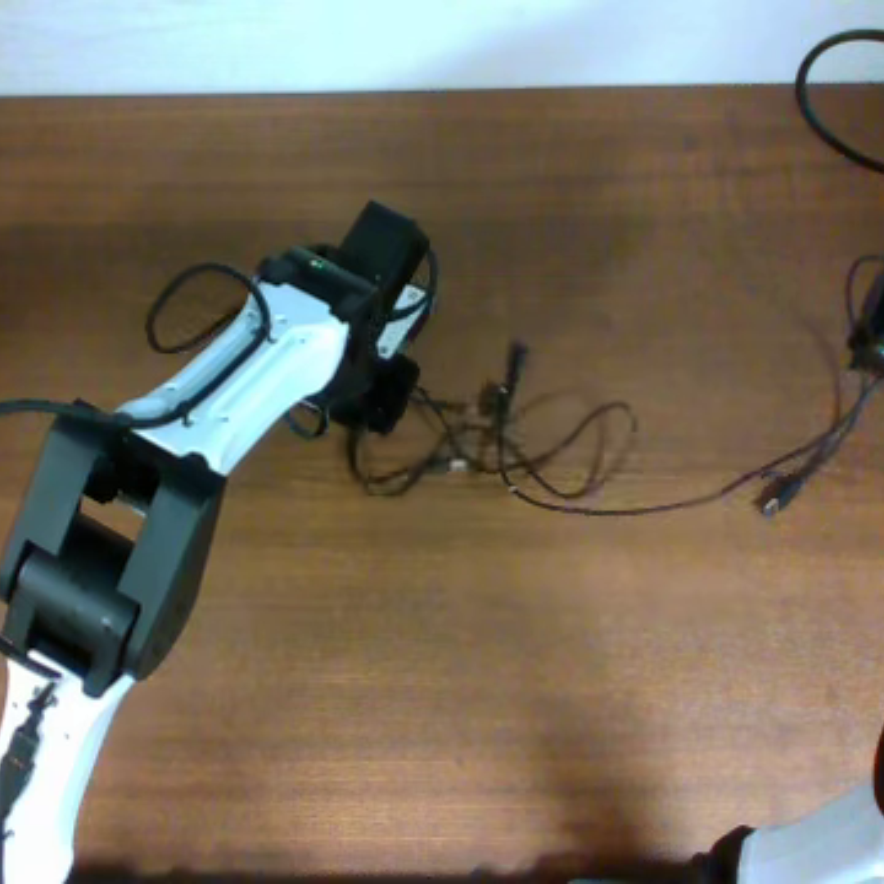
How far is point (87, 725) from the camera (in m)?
0.60
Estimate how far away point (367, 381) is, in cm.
83.6
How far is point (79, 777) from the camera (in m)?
0.66
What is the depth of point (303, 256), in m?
0.71
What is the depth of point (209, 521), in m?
0.55
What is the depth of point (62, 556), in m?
0.57
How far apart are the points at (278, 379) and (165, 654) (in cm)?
16.3
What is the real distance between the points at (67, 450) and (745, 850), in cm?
47.4
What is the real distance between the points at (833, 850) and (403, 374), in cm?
44.0
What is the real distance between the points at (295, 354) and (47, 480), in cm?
16.5
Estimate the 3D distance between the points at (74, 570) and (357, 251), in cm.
32.4
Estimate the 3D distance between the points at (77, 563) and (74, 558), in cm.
0.3
